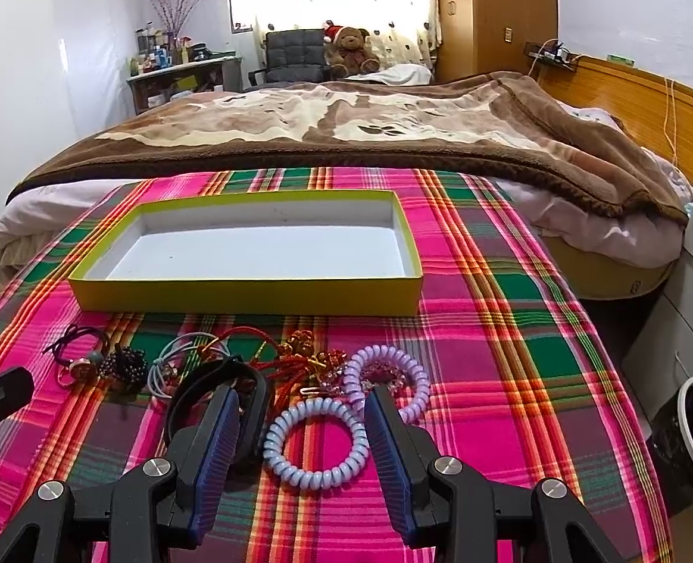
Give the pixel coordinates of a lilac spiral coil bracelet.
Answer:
(387, 376)

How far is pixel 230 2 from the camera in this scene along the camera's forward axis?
6.724 feet

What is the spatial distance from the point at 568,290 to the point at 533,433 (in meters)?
0.163

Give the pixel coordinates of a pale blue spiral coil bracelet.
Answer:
(316, 450)

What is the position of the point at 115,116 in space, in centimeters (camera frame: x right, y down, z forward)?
(-146.0, -112.1, 187.8)

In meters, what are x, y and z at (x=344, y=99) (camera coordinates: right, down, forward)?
(0.011, -0.766, 1.408)

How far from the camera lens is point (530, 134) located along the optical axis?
110.9 cm

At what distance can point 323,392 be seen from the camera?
20.2cm

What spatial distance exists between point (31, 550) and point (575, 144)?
3.971ft

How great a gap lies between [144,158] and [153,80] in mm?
2135

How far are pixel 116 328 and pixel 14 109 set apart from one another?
174.0 cm

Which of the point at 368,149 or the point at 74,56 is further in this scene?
the point at 74,56

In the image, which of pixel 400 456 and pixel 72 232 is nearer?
pixel 400 456

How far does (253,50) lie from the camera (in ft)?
7.554

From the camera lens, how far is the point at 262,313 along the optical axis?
0.256 m

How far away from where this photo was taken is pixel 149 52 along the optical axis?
6.614 ft

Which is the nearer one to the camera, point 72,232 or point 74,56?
point 72,232

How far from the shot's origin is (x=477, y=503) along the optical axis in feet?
0.208

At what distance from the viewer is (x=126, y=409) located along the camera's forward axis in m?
0.184
